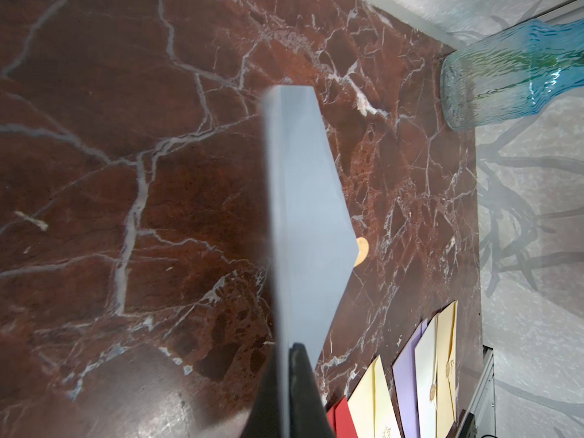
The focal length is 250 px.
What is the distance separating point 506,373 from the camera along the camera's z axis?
0.696 metres

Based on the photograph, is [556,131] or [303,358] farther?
[556,131]

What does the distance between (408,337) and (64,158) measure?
415 millimetres

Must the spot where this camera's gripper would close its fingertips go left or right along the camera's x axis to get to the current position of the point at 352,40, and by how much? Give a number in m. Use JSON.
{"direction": "right", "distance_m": 0.065}

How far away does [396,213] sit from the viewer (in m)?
0.329

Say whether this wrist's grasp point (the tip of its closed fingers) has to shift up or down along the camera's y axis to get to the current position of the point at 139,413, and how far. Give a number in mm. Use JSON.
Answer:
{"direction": "down", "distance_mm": 54}

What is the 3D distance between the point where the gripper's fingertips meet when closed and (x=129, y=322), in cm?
9.7

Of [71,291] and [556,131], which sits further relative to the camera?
[556,131]

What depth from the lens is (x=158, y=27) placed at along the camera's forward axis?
14.0cm

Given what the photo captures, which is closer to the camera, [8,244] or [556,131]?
[8,244]

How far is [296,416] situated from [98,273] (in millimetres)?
121

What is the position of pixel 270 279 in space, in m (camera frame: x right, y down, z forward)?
(-0.018, 0.045, 0.196)

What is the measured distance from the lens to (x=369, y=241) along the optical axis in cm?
28.8

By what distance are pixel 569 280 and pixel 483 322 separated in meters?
0.222

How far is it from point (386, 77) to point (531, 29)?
0.738ft

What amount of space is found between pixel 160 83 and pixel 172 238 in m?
0.085

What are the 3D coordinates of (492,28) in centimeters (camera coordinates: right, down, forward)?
(37.8, -33.6, 46.7)

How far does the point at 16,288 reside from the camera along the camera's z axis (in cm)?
10.7

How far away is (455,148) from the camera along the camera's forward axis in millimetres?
473

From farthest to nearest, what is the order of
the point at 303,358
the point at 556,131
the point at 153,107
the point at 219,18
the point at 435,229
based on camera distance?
the point at 556,131 > the point at 435,229 > the point at 219,18 > the point at 153,107 > the point at 303,358

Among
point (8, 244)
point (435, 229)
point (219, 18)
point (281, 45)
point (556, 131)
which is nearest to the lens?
point (8, 244)

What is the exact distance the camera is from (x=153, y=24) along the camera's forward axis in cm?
13.8

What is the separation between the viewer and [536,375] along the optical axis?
64.6 cm

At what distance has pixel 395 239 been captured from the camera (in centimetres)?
32.9

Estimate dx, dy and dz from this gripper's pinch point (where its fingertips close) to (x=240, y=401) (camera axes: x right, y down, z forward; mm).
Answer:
(-37, 76, 86)

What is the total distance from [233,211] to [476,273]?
0.650m

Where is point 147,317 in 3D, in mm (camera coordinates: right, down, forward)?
(-83, 53, 140)
